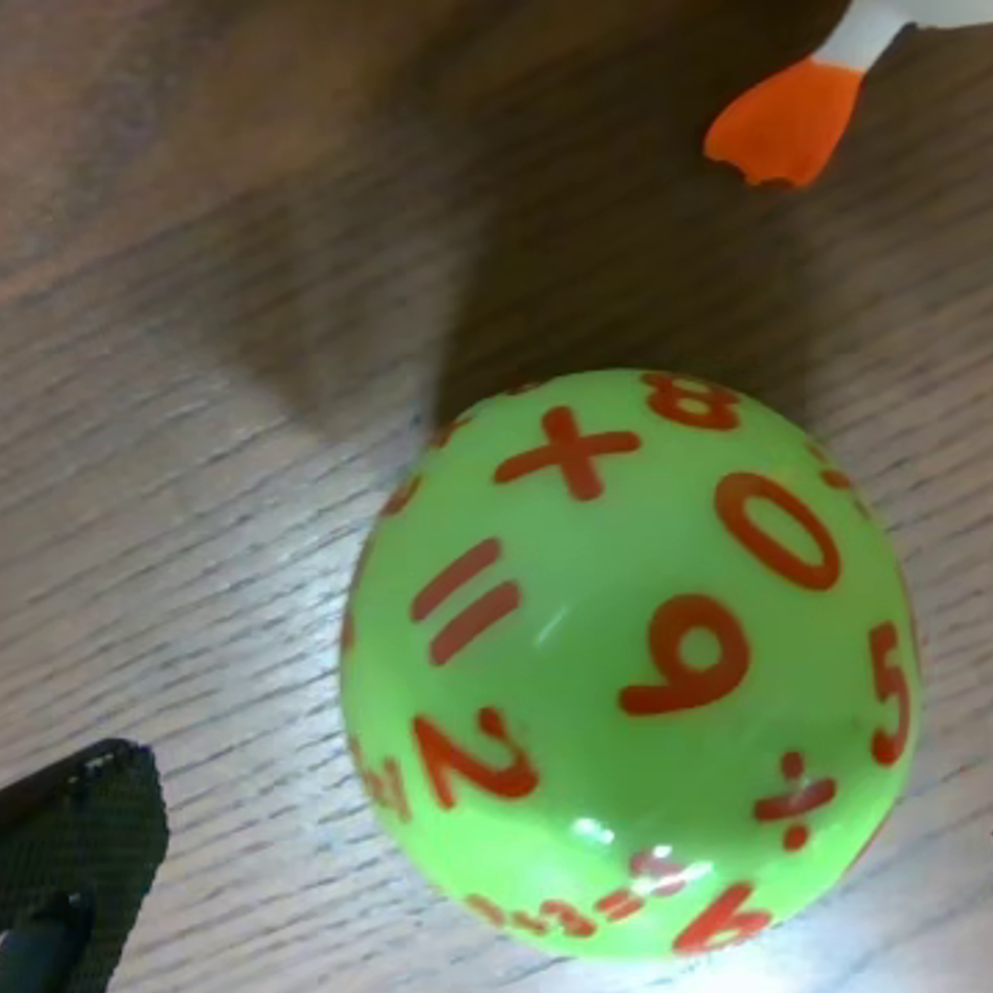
Tell me how far the end effector's fingertips are from the green ball at (x=629, y=665).
It measures 29 millimetres.
